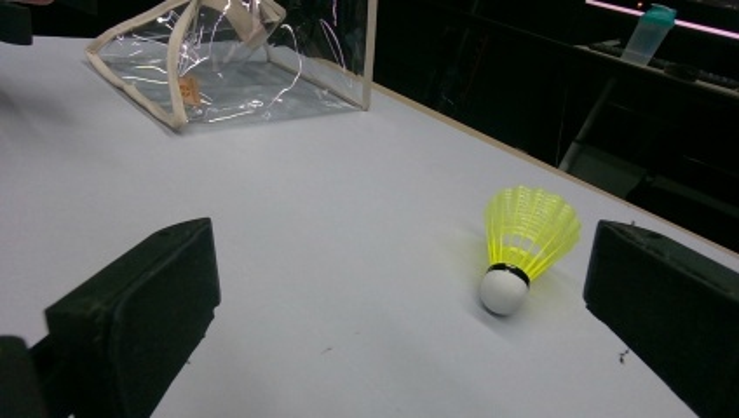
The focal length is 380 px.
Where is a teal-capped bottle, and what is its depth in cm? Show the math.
Pixel: (650, 32)
Endpoints: (636, 26), (661, 42)
Span in the image = sqrt((661 - 636)**2 + (42 - 26)**2) = 30 px
Actual span ~ 7.6 cm
Distance from the camera = focal length * actual span / span in the image = 380 * 7.6 / 30 = 96.3 cm
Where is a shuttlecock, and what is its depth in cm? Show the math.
Pixel: (525, 244)
Endpoints: (479, 283), (555, 195)
Span in the image = sqrt((555 - 479)**2 + (283 - 195)**2) = 116 px
Actual span ~ 7.7 cm
Distance from the camera = focal length * actual span / span in the image = 380 * 7.7 / 116 = 25.2 cm
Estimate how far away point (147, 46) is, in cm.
43.5
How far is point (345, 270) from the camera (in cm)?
23.3
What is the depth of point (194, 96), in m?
0.347
